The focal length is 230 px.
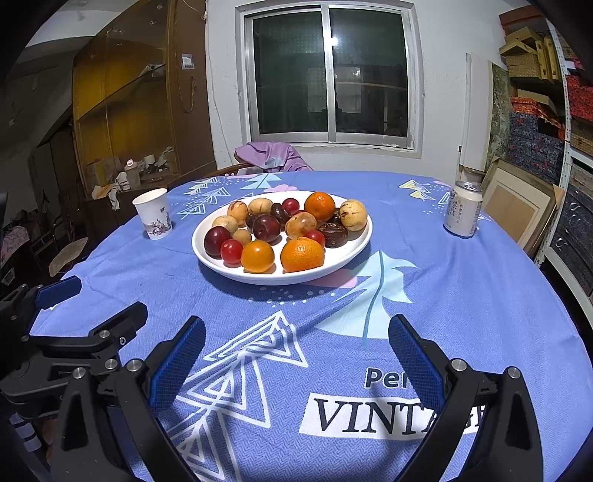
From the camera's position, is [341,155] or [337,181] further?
[341,155]

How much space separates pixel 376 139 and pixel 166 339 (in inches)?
60.61

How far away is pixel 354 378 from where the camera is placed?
15.9 cm

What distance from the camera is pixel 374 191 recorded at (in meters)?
0.51

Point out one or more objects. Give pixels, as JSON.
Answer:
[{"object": "white plate", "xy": [352, 248]}]

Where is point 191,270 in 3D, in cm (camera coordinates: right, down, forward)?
(-14.7, 2.4, 29.1)

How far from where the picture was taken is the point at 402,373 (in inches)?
6.12

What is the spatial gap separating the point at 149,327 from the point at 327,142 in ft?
4.88

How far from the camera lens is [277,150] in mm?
1111

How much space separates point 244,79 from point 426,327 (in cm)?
165.1

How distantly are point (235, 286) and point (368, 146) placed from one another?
1.37 metres

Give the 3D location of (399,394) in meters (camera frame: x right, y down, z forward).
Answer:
(0.079, 0.110, 0.140)

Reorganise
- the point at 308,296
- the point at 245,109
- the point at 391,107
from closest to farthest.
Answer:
the point at 308,296, the point at 391,107, the point at 245,109

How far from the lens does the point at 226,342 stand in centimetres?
19.6

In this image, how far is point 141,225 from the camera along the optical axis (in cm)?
43.0

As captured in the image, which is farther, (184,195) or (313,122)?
(313,122)

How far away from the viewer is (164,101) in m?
0.89

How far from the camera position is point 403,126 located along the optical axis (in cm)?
123.4
